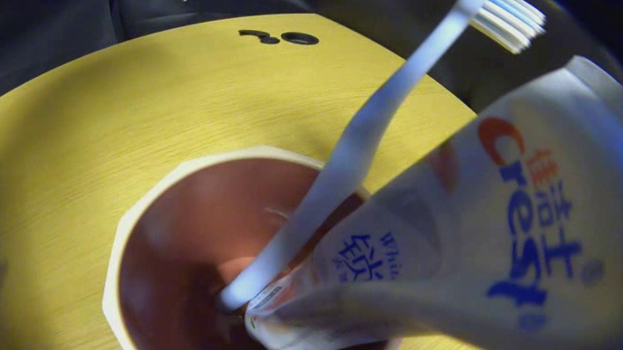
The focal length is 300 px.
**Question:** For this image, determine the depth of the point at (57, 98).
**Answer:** 264 mm.

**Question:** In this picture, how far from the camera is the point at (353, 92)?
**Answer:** 310 mm.

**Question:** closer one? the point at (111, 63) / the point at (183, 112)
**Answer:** The point at (183, 112).

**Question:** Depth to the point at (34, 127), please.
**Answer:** 226 mm.

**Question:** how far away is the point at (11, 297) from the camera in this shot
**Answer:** 108 mm.

